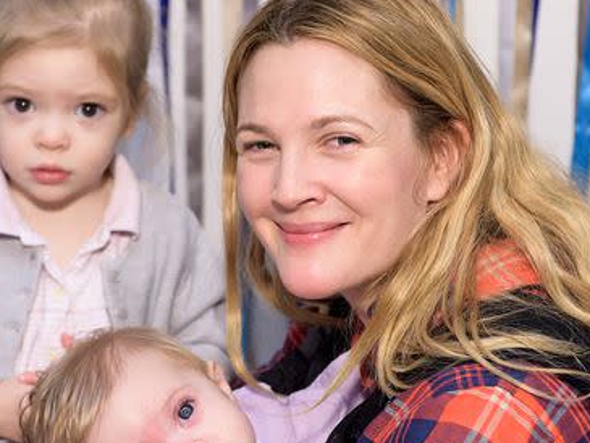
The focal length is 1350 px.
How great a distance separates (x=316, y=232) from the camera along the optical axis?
1408 mm

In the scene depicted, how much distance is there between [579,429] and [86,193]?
94 cm

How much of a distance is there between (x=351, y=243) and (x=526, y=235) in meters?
0.18

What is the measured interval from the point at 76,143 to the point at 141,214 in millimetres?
178

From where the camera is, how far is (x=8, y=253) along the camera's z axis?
74.2 inches

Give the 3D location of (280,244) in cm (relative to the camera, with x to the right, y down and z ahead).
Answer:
(-2, 3, 146)

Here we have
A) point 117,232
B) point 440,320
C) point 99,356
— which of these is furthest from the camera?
point 117,232

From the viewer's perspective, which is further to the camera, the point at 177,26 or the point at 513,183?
the point at 177,26

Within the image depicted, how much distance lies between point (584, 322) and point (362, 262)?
236 mm

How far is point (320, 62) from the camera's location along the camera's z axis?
1361 mm

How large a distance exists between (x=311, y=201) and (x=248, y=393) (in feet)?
1.27

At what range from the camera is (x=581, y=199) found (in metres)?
1.48

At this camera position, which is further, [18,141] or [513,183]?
[18,141]

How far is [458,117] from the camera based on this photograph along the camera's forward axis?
141cm

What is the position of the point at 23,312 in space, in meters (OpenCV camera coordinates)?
(-0.38, 0.13, 1.86)

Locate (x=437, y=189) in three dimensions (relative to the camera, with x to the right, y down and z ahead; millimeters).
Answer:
(151, -33, 1442)

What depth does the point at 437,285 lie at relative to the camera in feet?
4.38

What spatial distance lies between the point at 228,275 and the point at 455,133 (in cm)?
38

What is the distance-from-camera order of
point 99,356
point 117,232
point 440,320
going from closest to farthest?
point 440,320
point 99,356
point 117,232

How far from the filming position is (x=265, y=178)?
4.71 ft

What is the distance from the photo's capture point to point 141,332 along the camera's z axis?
1630mm

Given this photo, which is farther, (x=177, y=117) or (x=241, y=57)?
(x=177, y=117)

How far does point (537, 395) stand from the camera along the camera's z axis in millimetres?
1193
